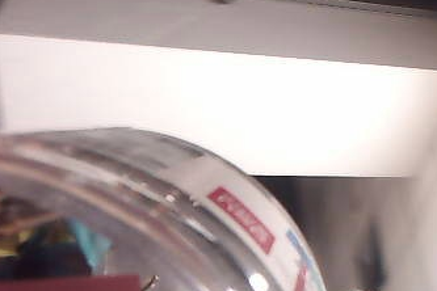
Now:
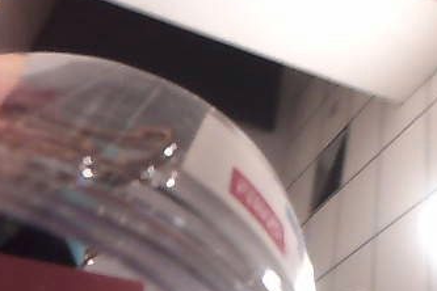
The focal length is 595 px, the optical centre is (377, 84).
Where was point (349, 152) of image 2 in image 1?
[384, 241]
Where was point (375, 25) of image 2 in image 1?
[365, 112]
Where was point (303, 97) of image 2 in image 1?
[325, 203]
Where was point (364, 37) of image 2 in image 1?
[358, 126]
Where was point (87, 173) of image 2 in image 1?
moved
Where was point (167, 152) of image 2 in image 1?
moved
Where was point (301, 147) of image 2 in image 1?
[337, 253]
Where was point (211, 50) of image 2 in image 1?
hidden
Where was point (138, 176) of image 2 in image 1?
moved
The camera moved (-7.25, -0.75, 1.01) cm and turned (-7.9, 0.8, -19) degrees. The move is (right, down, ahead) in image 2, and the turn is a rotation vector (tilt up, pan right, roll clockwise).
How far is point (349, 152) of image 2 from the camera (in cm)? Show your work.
In image 1: (384, 241)
Lens distortion: small
Corrected for the turn = (384, 241) rotated by (7.9, -0.8, 19) degrees = (339, 150)
Shift in x = 339 − 349 = -10 px
Pixels from centre = 339 − 377 = -38 px
Depth = (focal length × move right − pixels from centre × move ahead) ÷ shift = (595 × (-7.25) − (-38) × 1.01) ÷ (-10) = (-4313.75 − (-38.38)) ÷ (-10) = -4275.37 ÷ (-10) = 427.5 cm
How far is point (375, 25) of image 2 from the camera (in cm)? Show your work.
In image 1: (365, 112)
Lens distortion: small
Corrected for the turn = (365, 112) rotated by (7.9, -0.8, 19) degrees = (362, 24)
Shift in x = 362 − 375 = -13 px
Pixels from centre = 362 − 377 = -15 px
Depth = (focal length × move right − pixels from centre × move ahead) ÷ shift = (595 × (-7.25) − (-15) × 1.01) ÷ (-13) = (-4313.75 − (-15.15)) ÷ (-13) = -4298.6 ÷ (-13) = 330.7 cm
